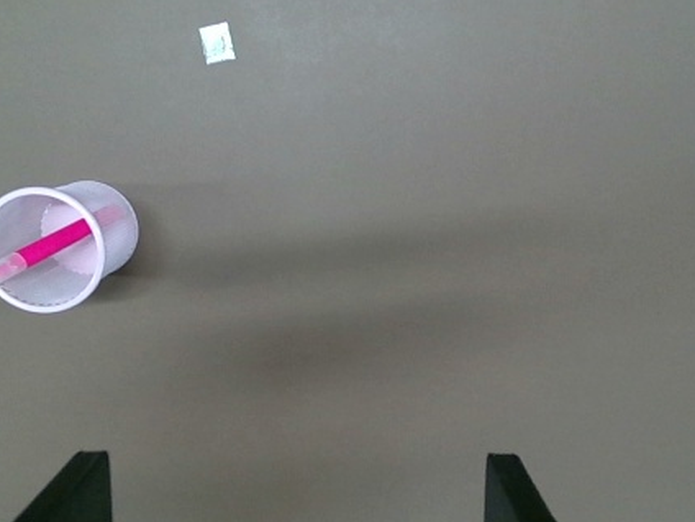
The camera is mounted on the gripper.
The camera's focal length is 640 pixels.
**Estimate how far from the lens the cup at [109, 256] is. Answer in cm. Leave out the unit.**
47.1

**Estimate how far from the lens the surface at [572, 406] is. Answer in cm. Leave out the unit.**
59.0

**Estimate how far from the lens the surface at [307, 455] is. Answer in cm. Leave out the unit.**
59.2

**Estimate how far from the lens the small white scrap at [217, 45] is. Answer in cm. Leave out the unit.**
50.4

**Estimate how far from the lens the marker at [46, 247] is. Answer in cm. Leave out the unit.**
46.0

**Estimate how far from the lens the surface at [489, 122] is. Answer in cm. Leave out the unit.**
52.7

